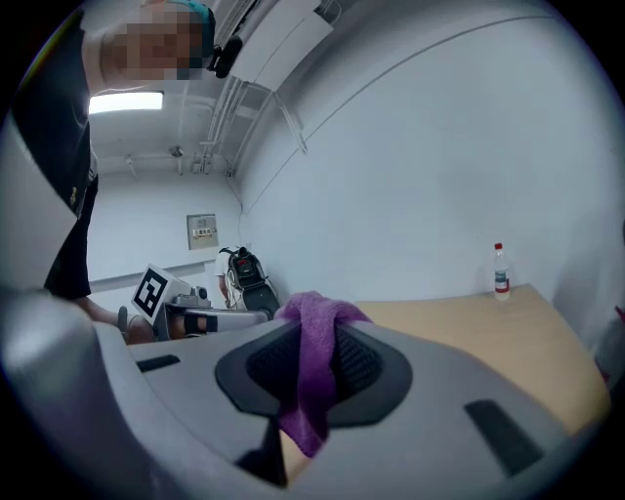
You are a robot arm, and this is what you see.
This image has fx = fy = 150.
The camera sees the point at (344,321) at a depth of 10 cm.
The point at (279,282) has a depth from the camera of 176 cm.
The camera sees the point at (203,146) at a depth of 169 cm.
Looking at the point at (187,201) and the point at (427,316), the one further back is the point at (187,201).
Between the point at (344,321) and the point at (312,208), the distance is 118 cm.
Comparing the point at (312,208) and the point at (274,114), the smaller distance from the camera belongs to the point at (312,208).
